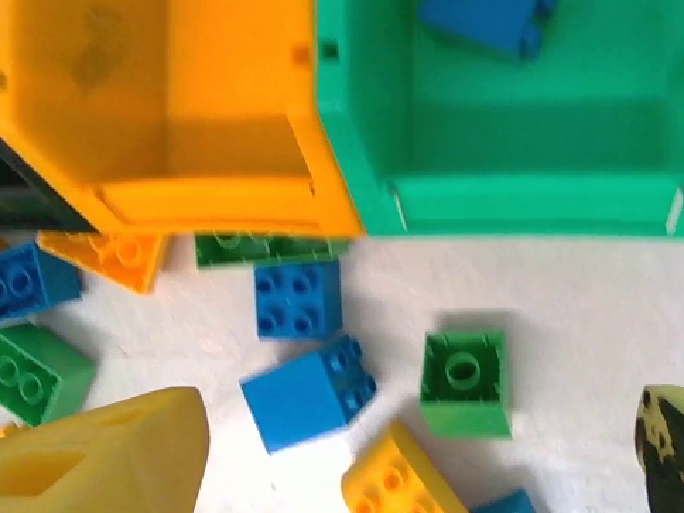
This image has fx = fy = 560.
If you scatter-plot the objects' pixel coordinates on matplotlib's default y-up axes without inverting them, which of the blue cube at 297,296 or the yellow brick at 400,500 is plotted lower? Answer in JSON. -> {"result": "the blue cube"}
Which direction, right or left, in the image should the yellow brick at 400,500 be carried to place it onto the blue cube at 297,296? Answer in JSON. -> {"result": "left"}
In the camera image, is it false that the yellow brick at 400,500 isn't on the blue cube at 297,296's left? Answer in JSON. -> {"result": "no"}
